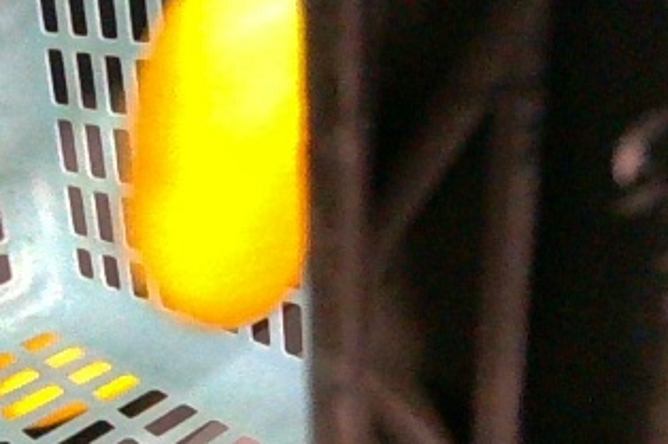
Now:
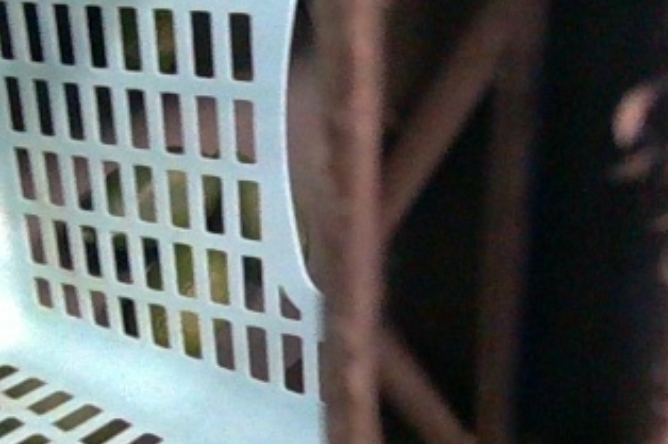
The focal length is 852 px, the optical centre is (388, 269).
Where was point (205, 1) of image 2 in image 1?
moved
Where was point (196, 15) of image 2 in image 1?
moved
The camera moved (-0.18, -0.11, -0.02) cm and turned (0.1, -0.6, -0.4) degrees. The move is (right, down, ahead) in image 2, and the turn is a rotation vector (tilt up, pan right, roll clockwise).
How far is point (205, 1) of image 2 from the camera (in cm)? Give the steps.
Same point in image 1: it moved, so can't triangulate
Depth by eye ~ 26.9 cm
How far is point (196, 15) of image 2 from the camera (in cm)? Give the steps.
Same point in image 1: it moved, so can't triangulate
Depth by eye ~ 27.3 cm
